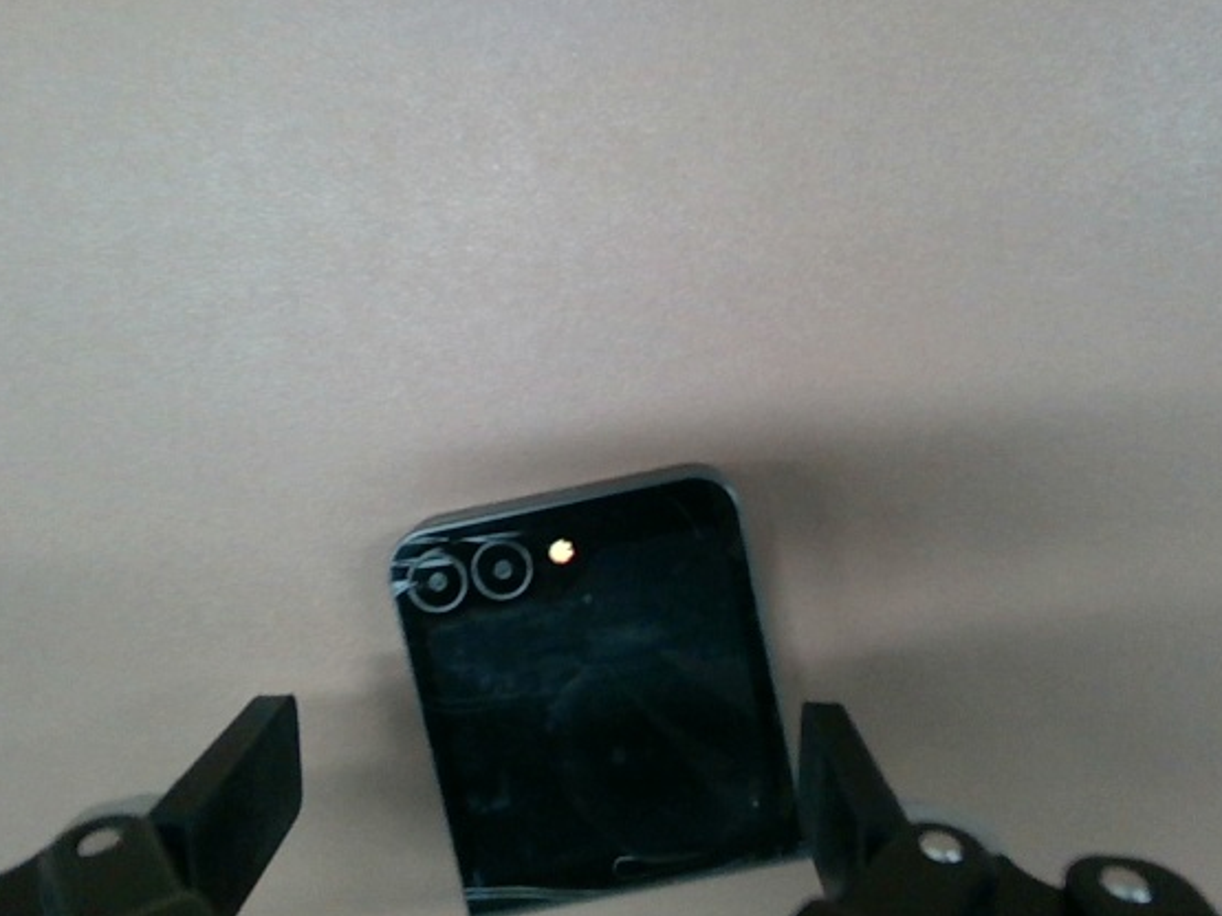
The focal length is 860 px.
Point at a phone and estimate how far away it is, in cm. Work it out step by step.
Pixel: (591, 657)
Edges: (553, 494), (635, 886)
Size in the image = √((635 - 553)² + (886 - 494)²) = 400 px
Real size ≈ 8.2 cm
Distance from the camera = focal length × real size / size in the image = 860 × 8.2 / 400 = 17.6 cm
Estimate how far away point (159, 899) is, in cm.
9.4
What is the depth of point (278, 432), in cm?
18.2
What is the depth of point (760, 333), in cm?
17.8
